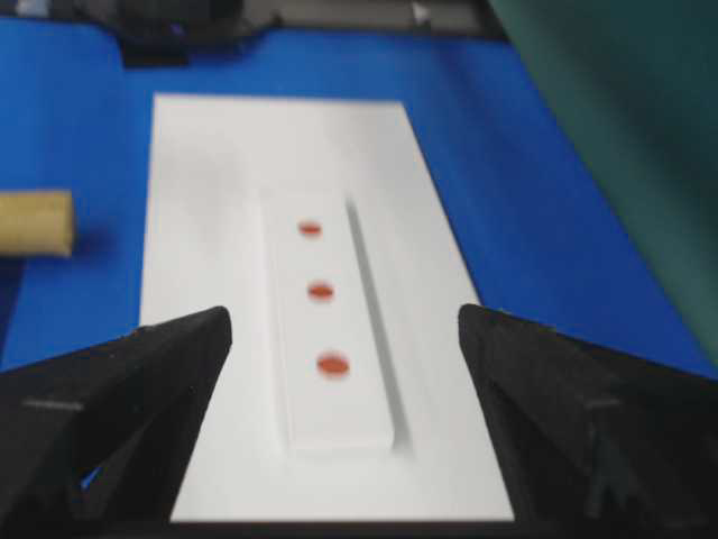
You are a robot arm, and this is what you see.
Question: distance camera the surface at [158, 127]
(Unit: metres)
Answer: 0.598

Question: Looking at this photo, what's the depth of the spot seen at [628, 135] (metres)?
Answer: 0.615

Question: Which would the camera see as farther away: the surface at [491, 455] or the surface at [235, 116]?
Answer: surface at [235, 116]

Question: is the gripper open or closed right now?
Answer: it's open, with a wide gap between the two fingers.

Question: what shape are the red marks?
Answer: they look like round dots, seen as ovals from this angle.

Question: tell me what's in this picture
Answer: two dark gripper fingers are spread over a white sheet on a blue surface, with a long white block marked with three red dots on the sheet, a yellowish piece at the left and something green at the right.

